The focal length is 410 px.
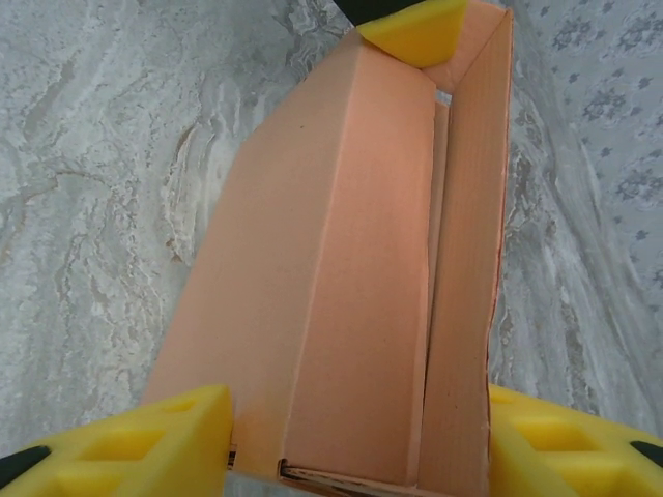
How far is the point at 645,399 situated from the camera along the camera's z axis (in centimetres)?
39.0

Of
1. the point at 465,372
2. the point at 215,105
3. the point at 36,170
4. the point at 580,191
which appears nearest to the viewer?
the point at 465,372

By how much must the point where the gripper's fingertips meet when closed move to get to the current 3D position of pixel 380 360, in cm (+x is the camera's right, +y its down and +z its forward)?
(1.1, -0.8, 0.5)

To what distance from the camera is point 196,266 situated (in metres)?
0.179

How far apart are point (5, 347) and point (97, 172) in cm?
7.8

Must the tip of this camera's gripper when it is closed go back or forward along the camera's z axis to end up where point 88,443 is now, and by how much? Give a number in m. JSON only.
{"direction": "back", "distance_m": 0.028}

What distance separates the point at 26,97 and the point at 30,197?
0.046 meters

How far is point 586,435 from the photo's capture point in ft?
0.215

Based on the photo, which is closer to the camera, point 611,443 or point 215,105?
point 611,443

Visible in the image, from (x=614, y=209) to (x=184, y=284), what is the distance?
544mm

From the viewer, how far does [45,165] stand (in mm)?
166

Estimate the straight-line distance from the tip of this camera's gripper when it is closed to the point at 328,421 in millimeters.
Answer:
7

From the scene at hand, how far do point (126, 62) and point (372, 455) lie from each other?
0.695 feet

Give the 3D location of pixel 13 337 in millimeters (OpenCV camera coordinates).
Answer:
(-113, 31, 142)

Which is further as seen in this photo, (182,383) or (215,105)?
(215,105)

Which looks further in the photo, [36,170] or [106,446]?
[36,170]

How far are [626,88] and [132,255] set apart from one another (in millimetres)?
595

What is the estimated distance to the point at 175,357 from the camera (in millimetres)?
149

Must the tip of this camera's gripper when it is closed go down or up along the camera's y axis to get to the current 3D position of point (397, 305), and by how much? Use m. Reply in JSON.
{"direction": "up", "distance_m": 0.020}

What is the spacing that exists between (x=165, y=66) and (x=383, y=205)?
16.6 cm

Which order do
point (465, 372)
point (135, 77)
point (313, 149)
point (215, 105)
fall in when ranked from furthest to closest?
point (215, 105)
point (135, 77)
point (313, 149)
point (465, 372)

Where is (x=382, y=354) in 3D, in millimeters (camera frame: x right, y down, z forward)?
(12, 26, 99)

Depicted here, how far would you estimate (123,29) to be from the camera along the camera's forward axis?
0.207m

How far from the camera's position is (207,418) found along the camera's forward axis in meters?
0.078

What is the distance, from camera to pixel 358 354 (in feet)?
0.317

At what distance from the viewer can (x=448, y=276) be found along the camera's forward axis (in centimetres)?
10.8

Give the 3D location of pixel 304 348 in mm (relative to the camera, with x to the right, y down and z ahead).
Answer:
(-6, 22, 91)
